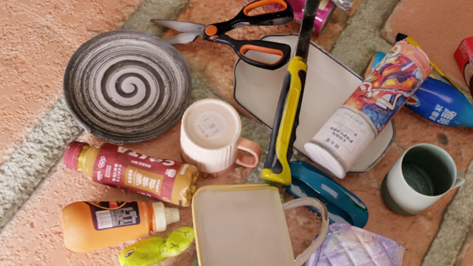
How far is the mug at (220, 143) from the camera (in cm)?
85.6
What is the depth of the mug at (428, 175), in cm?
90.5
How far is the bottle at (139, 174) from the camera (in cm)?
83.7
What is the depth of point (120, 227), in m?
0.79
